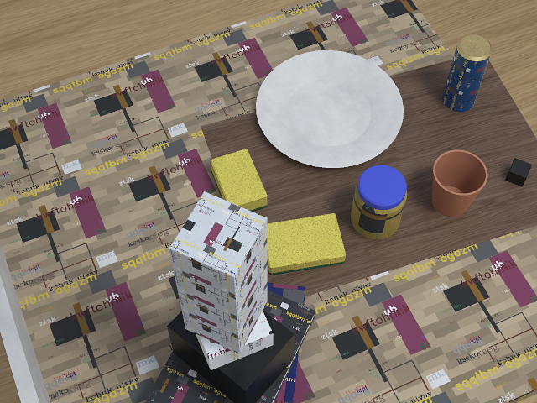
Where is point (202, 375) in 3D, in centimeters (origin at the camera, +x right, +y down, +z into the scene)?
(-8.5, 22.4, 109.4)

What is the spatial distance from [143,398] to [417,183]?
524mm

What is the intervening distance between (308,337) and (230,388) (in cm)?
18.0

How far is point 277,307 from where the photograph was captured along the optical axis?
1.150 metres

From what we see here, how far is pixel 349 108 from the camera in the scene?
1.382 m

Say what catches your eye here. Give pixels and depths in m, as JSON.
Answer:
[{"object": "box", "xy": [221, 270], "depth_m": 0.811}, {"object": "jar", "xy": [378, 201], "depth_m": 1.179}]

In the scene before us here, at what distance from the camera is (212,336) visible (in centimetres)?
97.2

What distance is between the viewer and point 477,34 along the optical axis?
2633 mm

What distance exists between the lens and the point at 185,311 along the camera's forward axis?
94.7 cm

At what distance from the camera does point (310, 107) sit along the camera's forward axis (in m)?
1.384

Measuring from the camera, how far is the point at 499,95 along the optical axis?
1403mm

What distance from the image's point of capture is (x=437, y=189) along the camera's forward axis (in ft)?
4.043

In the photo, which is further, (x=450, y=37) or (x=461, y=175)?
(x=450, y=37)

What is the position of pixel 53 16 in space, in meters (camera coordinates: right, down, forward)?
(-0.676, -0.581, 2.667)

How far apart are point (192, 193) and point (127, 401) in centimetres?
33.5

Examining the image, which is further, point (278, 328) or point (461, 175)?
point (461, 175)

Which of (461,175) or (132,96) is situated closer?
(461,175)
